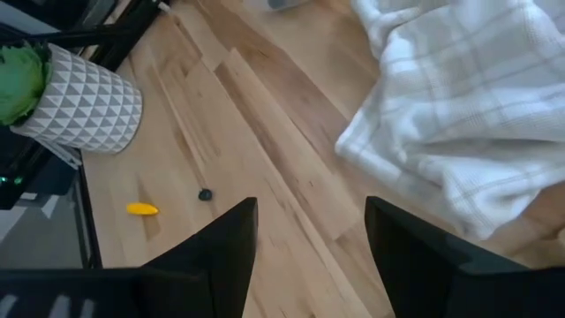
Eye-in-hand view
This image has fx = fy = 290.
Operator check: the white faceted pot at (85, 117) left or right of TCP?
Answer: left
Along the line the hand is pointing, how far ahead of the fingertips does the white faceted pot lie in centimetres?
Answer: 28.8 centimetres
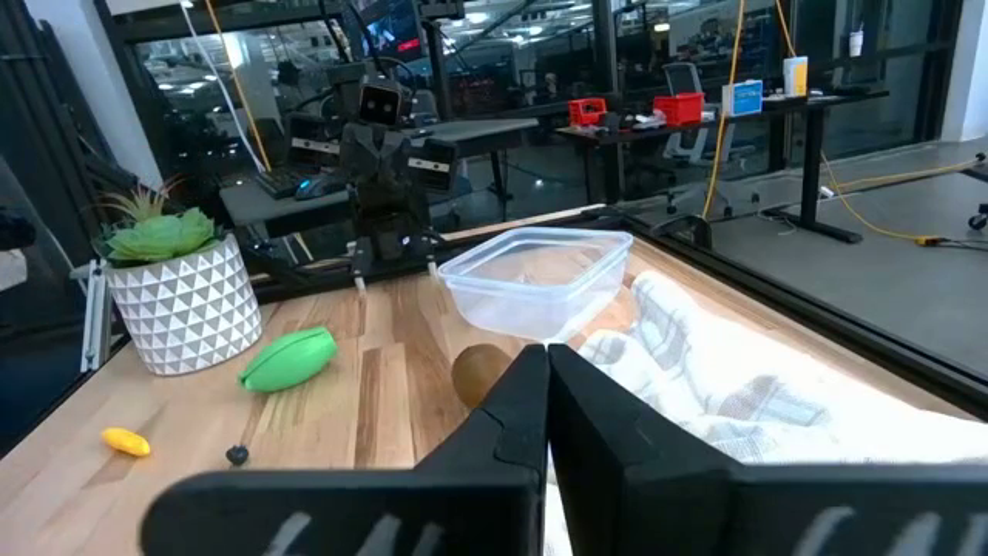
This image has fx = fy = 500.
Operator check: the small dark ball left or right of TCP?
Answer: left
Along the line the hand is pointing, how far ahead of the fingertips does the small dark ball lie in centimetres?
Answer: 21.3 centimetres
